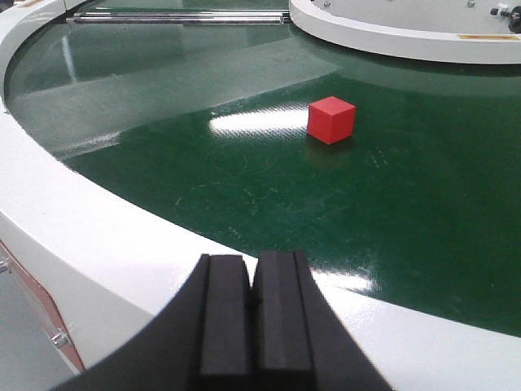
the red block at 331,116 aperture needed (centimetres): 5
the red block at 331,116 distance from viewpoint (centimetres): 40
